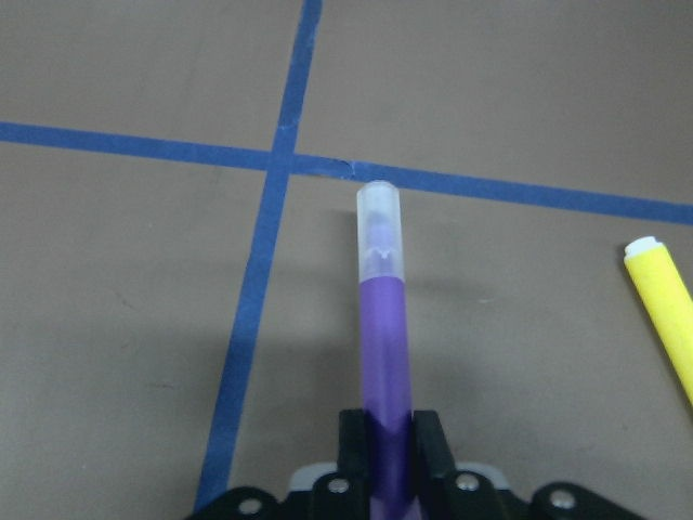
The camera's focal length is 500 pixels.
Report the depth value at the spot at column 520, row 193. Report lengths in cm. roughly 21.8cm
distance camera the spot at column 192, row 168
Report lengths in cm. roughly 22.0cm
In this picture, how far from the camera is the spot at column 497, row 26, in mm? roughly 251mm
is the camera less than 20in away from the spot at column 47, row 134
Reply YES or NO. YES
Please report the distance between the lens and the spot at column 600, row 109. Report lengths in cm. roughly 23.4cm
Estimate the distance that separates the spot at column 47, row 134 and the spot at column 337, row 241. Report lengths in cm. roughly 14.1cm
